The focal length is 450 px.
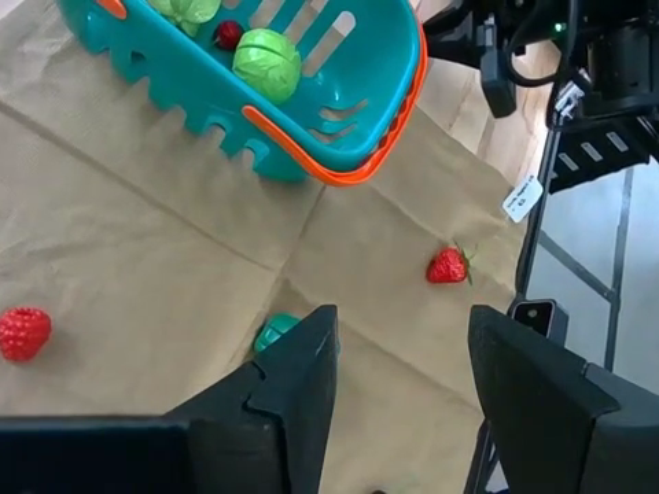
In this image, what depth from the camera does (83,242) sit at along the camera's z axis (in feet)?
0.897

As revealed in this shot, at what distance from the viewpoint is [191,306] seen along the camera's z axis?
0.293m

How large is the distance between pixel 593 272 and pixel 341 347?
213.9 cm

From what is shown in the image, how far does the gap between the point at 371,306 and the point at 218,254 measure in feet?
0.413

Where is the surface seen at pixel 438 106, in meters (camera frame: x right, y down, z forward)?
(0.113, -0.146, 0.454)

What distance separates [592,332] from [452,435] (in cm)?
193.1

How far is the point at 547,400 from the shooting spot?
6.6cm

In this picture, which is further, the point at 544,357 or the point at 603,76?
the point at 603,76

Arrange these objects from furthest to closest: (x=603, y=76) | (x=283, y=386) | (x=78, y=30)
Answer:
1. (x=603, y=76)
2. (x=78, y=30)
3. (x=283, y=386)

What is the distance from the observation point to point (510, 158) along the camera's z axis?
1.622 feet

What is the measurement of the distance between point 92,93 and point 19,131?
0.156ft

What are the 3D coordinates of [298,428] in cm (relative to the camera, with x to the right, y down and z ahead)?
(-0.5, 2.8, 6.8)

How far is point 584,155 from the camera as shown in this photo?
0.727 meters

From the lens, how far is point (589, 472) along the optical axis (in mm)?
56

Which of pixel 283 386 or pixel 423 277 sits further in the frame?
pixel 423 277

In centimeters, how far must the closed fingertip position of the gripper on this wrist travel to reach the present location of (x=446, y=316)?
30.0

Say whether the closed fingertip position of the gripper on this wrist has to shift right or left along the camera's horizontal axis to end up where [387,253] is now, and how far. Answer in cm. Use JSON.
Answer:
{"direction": "right", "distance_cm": 3.0}

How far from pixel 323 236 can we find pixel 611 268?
229.6 cm

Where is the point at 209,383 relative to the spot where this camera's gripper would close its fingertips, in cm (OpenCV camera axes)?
(-9.5, 6.6, 17.8)

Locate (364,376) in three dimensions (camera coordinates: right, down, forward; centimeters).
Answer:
(2.7, 10.0, 33.9)

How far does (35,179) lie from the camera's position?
0.885ft

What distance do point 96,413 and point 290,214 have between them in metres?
0.176

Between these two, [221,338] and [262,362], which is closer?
[262,362]

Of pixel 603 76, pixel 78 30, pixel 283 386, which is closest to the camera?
pixel 283 386

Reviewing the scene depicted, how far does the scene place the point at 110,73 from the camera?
30.3 centimetres

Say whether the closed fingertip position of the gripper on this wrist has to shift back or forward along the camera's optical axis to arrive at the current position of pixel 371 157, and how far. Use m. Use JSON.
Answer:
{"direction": "forward", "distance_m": 0.175}

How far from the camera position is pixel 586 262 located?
2.035m
